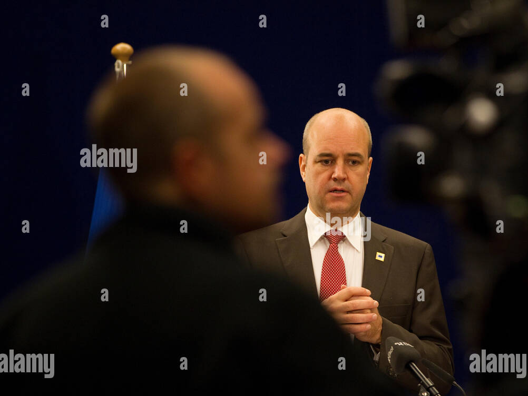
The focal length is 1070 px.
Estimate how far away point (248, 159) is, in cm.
150.0
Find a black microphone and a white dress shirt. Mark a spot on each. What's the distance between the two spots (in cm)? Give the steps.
Black microphone: pixel (408, 362), depth: about 202.4 cm
White dress shirt: pixel (344, 247), depth: about 233.4 cm
Difference across the image: about 25.1 cm
Depth difference = 233.4 - 202.4 = 31.0 cm
Straight-line distance = sqrt(difference across the image^2 + depth difference^2) = sqrt(25.1^2 + 31.0^2) = 39.9 cm
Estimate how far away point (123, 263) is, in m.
1.45
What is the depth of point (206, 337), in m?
1.42
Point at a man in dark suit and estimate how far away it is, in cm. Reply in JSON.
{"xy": [361, 252], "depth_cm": 233.1}
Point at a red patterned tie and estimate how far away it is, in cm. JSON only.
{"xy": [332, 266], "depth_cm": 230.1}
